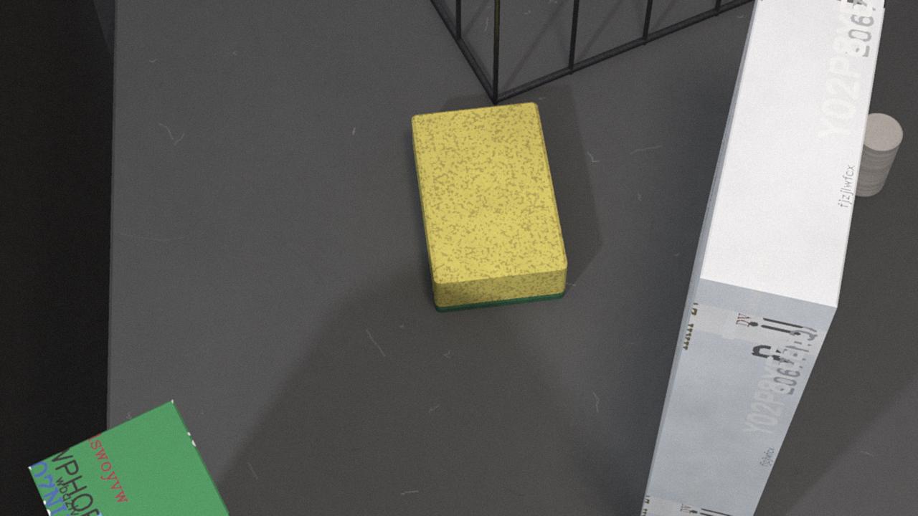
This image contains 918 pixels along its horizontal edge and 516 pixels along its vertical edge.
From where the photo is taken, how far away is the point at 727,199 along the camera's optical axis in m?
0.623

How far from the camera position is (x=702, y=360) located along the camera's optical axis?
0.660 metres

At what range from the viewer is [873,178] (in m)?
0.946

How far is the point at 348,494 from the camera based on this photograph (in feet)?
2.860

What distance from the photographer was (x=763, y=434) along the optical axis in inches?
27.69

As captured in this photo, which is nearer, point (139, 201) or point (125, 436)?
point (125, 436)

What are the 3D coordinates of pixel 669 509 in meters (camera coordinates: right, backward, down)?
(0.102, -0.798, 0.122)

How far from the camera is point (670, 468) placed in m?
0.757

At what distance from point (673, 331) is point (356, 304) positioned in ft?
0.587

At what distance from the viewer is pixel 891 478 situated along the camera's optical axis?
2.869 feet

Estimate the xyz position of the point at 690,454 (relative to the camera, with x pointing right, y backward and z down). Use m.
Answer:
(0.104, -0.739, 0.089)

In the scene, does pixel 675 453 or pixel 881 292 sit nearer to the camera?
pixel 675 453

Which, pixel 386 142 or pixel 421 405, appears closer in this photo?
pixel 421 405

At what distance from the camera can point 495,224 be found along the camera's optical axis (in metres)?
0.913

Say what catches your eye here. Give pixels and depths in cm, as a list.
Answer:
- cylinder (878, 153): 92.3 cm

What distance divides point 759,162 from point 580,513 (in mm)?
295

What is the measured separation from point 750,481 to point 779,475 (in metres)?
0.135

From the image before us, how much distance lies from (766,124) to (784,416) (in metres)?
0.127
